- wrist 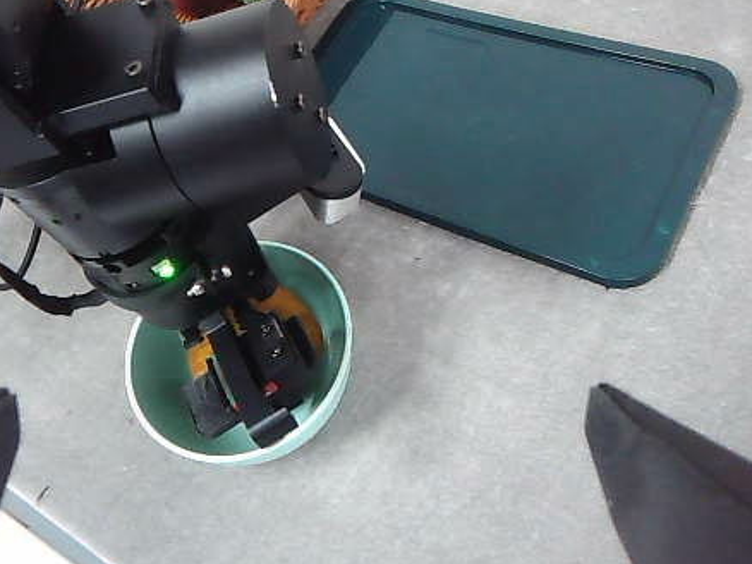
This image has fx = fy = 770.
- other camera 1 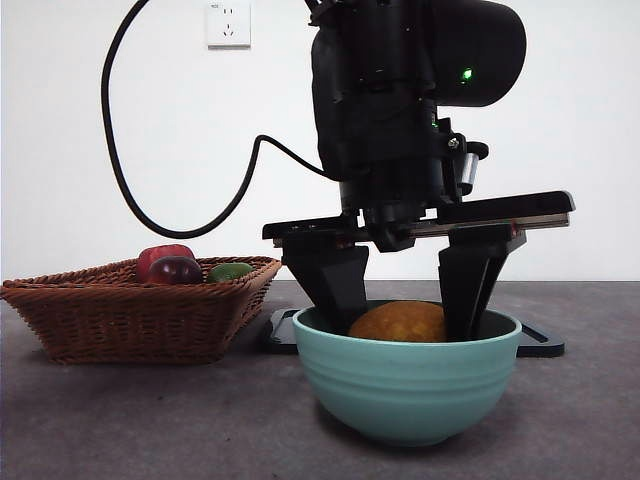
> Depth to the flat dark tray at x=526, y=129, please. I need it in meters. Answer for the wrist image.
0.480 metres.
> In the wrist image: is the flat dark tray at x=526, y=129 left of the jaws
No.
